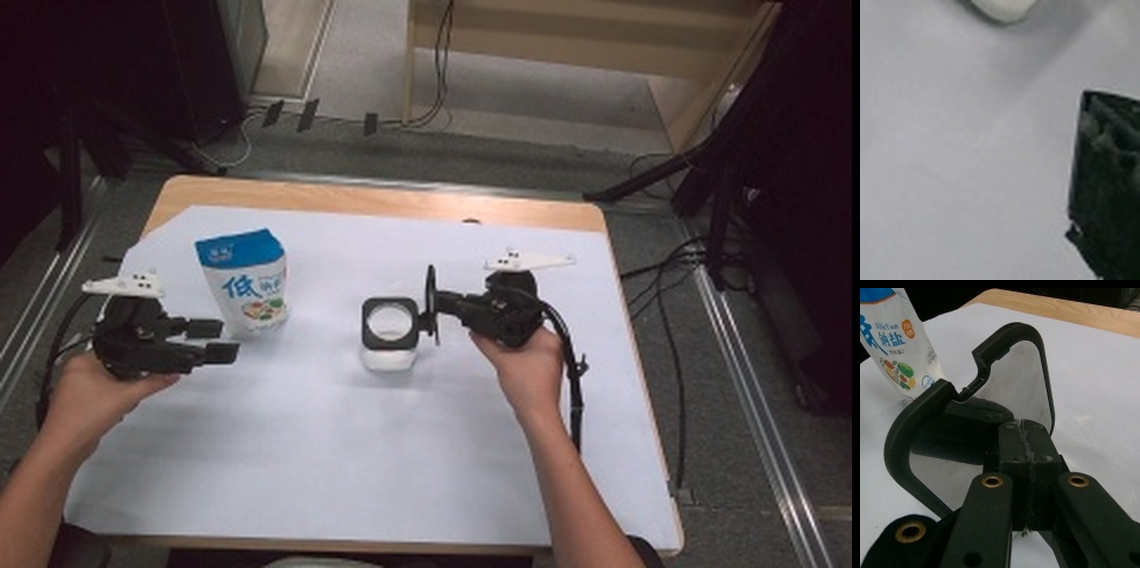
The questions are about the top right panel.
Seen from the camera, the point at [1012, 210] lies at a depth of 24 centimeters.
Looking through the camera, the point at [1064, 258] is about 24 centimeters away.
From the viewpoint of this photo, the point at [866, 124] is 22 centimeters away.
Measured in 3D, the distance from the point at [866, 124] to the point at [878, 273] is 6 centimeters.
